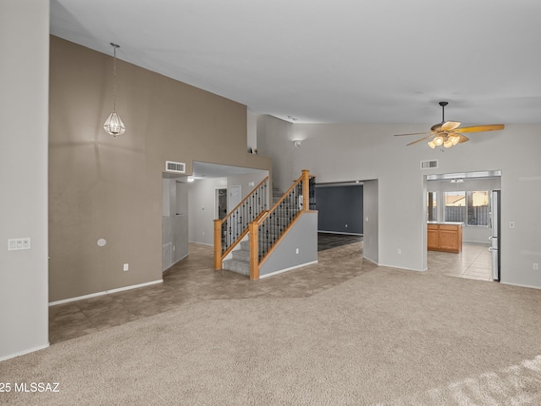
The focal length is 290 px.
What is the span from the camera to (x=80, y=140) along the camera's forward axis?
15.8 feet

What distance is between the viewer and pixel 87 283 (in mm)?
4918

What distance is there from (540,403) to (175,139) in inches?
245

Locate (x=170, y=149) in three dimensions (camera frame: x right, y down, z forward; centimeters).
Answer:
(-200, -107, 593)

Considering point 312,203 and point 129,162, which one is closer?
point 129,162

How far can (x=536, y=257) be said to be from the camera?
16.6 ft

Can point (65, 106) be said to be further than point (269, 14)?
Yes

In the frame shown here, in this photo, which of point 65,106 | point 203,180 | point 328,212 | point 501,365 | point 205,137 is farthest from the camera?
point 328,212

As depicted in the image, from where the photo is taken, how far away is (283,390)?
2.35 meters

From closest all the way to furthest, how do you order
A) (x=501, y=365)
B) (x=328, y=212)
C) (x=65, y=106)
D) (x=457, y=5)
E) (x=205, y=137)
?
(x=457, y=5)
(x=501, y=365)
(x=65, y=106)
(x=205, y=137)
(x=328, y=212)

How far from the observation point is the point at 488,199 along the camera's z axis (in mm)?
10319

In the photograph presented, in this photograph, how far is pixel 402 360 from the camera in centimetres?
274

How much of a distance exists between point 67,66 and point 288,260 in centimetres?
540

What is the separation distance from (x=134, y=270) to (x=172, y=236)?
201cm

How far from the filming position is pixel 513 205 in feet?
17.4

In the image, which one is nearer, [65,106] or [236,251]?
[65,106]

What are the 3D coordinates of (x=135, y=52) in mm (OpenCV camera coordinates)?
(-2157, -2407, 4736)

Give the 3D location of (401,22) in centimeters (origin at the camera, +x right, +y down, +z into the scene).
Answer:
(114, -156, 247)

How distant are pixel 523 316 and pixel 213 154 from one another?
610cm

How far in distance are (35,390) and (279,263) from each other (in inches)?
178

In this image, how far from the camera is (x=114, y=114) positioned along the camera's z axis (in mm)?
4560

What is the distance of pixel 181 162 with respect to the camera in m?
6.09

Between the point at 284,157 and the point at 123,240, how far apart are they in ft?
19.0
